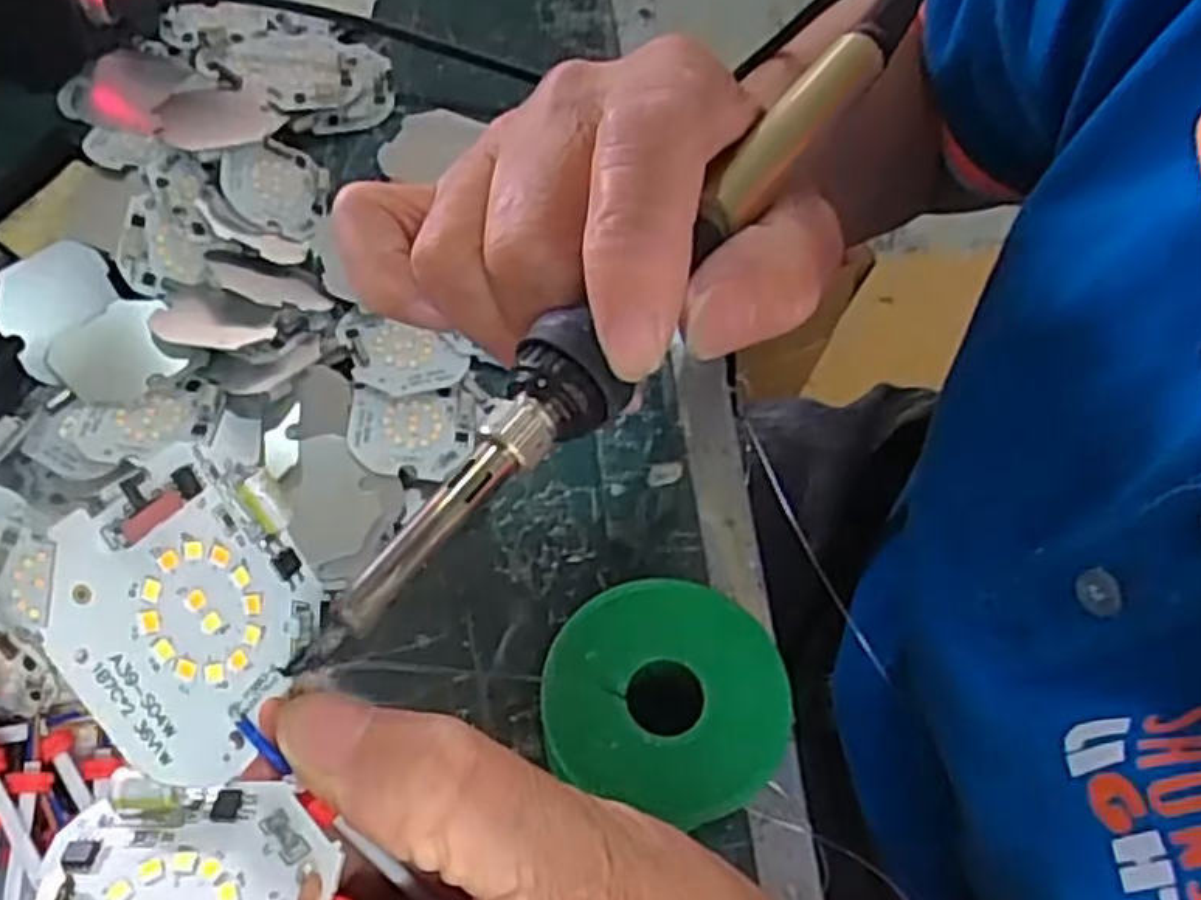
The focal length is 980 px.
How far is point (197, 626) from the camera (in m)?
0.15
